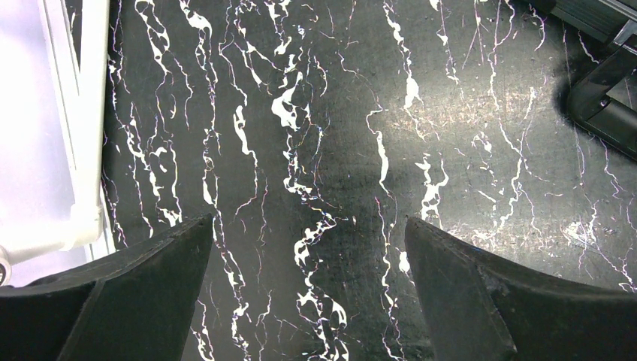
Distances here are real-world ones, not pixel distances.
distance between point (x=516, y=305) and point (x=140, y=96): 418 millimetres.
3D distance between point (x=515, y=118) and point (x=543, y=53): 57 millimetres.
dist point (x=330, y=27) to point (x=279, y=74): 68 millimetres.
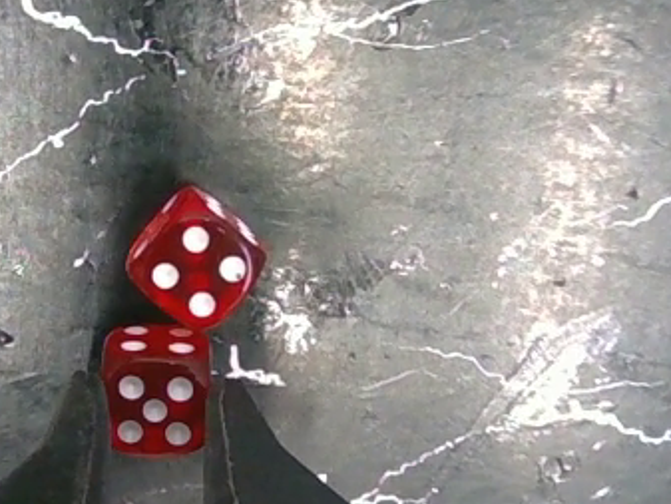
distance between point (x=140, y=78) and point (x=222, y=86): 14 millimetres.
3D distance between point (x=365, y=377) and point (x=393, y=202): 33 millimetres.
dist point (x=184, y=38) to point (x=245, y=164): 24 millimetres.
